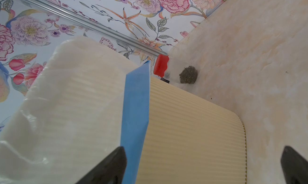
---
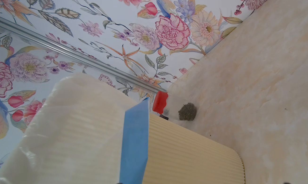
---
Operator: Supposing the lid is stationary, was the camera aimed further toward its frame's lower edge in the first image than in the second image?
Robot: yes
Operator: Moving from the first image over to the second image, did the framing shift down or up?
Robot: up
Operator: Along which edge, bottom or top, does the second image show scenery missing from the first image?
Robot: top
